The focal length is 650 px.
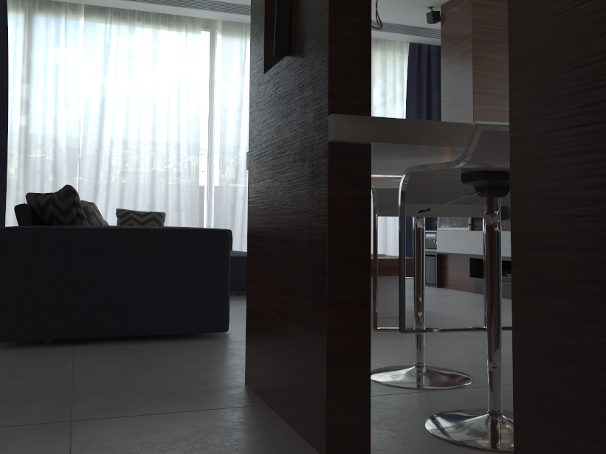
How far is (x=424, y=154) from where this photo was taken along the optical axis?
169cm

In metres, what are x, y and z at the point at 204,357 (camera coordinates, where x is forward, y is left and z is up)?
(2.58, 0.38, -0.51)

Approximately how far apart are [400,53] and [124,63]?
9.54 feet

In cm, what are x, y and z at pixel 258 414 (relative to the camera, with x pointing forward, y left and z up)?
(180, 12, -51)

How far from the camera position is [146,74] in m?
6.21

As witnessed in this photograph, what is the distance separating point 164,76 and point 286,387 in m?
5.06

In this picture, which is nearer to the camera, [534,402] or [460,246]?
[534,402]

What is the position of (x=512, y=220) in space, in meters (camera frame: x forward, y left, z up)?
(0.84, -0.27, 0.01)

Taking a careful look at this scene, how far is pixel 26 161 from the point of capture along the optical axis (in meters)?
5.78

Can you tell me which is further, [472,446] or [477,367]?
[477,367]

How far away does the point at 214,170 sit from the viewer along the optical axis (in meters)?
6.47

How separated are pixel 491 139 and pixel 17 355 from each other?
2.04 m

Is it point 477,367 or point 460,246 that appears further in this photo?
point 460,246

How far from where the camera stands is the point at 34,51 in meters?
5.82

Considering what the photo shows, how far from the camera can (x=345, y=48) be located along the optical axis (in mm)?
1480

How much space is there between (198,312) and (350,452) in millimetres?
1602

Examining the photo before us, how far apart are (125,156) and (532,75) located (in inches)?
222

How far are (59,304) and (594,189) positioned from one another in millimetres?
2497

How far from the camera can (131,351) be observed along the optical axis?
8.86 feet

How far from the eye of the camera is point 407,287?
18.9 feet

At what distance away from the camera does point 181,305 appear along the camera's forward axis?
2.95m

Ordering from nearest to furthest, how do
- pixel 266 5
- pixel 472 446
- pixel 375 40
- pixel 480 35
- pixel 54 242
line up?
pixel 472 446
pixel 266 5
pixel 54 242
pixel 480 35
pixel 375 40

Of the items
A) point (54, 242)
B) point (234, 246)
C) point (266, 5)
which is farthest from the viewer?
point (234, 246)
